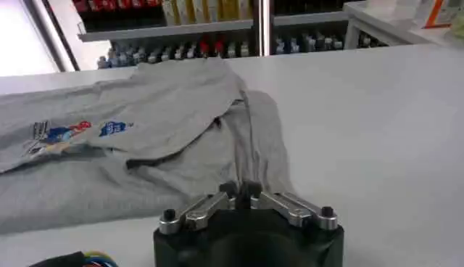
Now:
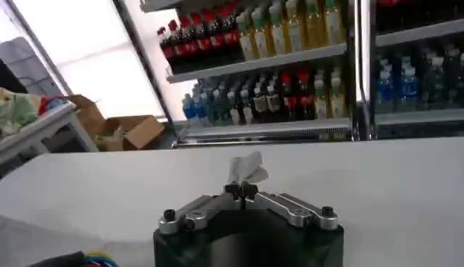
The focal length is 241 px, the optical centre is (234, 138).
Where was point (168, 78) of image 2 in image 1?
[79, 35]
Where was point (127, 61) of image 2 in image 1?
[11, 16]
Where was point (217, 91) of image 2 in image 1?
[137, 55]
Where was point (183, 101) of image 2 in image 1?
[98, 63]
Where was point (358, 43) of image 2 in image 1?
[261, 21]
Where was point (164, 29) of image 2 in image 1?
out of view
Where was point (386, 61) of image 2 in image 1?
[280, 40]
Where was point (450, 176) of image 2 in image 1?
[309, 64]
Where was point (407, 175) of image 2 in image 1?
[289, 66]
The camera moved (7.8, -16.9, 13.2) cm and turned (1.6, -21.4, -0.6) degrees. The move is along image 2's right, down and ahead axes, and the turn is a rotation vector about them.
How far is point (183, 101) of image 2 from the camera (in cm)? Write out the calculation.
Match in image 1: (98, 63)
Lens distortion: small
Without the rotation = (98, 63) rotated by (-1.6, 21.4, 0.6) degrees = (201, 78)
Shift in y = 78 - 101 = -23 px
Pixels from centre = 78 - 138 = -60 px
Depth = (focal length * move down - pixels from centre * move ahead) / shift = (241 * (-16.9) - (-60) * 13.2) / (-23) = (-4072.9 - (-792)) / (-23) = -3280.9 / (-23) = 142.6 cm
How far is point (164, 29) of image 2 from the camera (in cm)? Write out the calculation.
Match in image 1: out of view, so can't triangulate
Estimated depth ~ 124.1 cm
